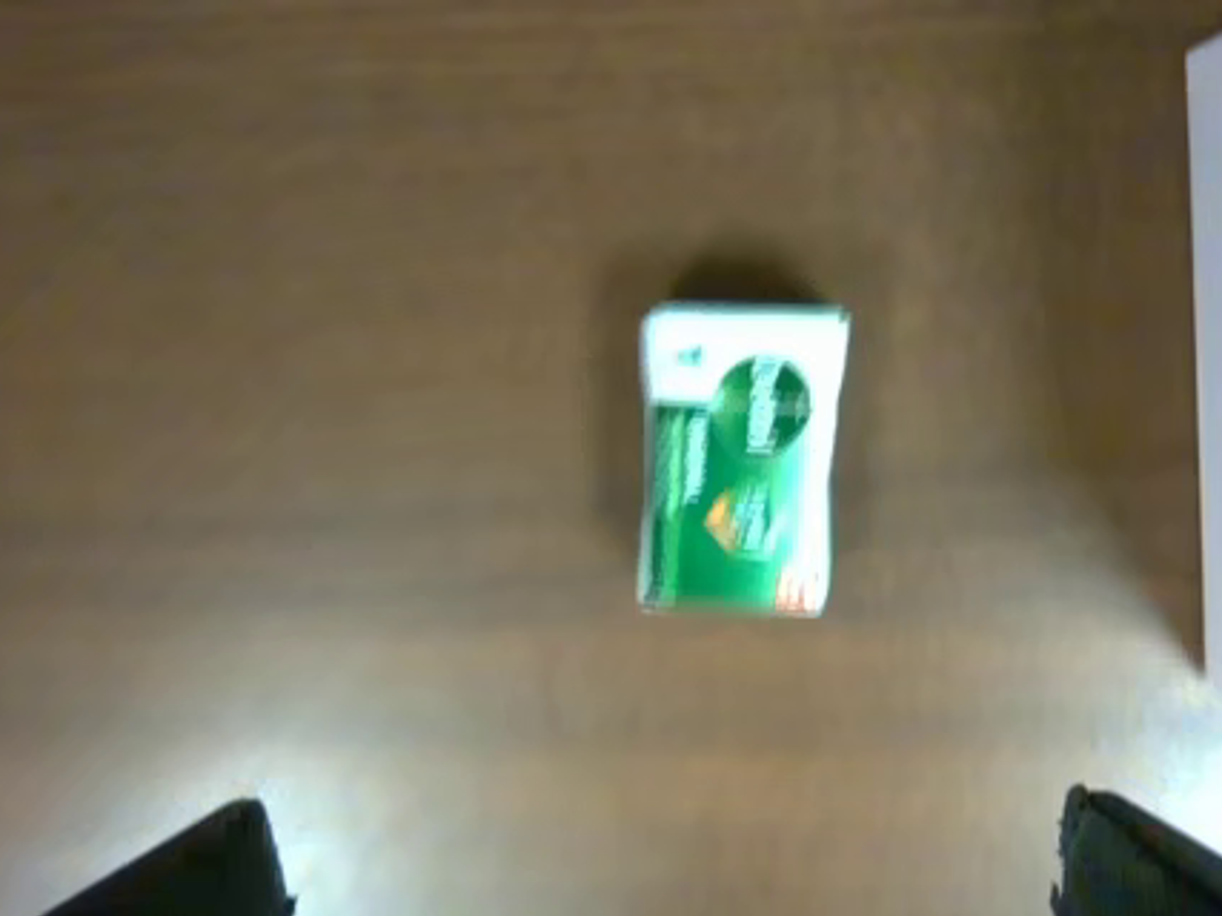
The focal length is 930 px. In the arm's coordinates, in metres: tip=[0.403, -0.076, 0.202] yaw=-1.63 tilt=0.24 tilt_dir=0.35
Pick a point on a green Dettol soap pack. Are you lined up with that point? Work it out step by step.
Green Dettol soap pack: at (739, 359)
Going straight down, the gripper lands at: (740, 493)
Error right in the image ≈ -0.001 m
Error up in the image ≈ 0.038 m
Image right, in the arm's axes = (cos(yaw), sin(yaw)) = (cos(-1.63), sin(-1.63)) = (-0.059, -0.998)
Image up, in the arm's axes = (-sin(yaw), cos(yaw)) = (0.998, -0.059)
Move = error right · image right + error up · image up = -0.001 · (-0.059, -0.998) + 0.038 · (0.998, -0.059) = (0.038, -0.001) m
Target = tip + move = (0.403, -0.076) + (0.038, -0.001) = (0.441, -0.077) m
Length of the move = √(0.038² + (-0.001)²) = 0.038 m
Lined up (within 0.02 m)? 0.038 ≥ 0.02, so no
